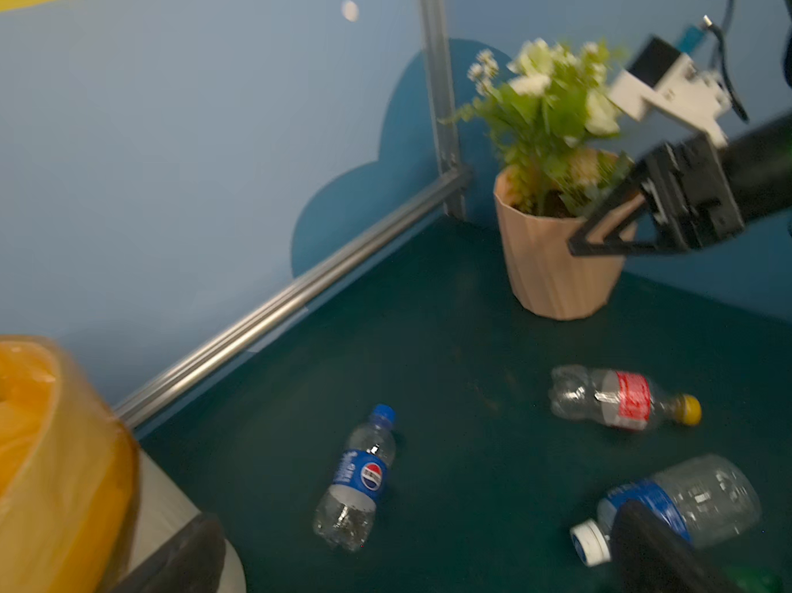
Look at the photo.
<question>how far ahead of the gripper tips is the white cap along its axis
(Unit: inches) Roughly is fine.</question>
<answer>7 inches in the pointing direction.</answer>
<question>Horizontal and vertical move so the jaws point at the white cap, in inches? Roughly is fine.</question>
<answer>7 inches to the right and 11 inches down to line up with the white cap.</answer>
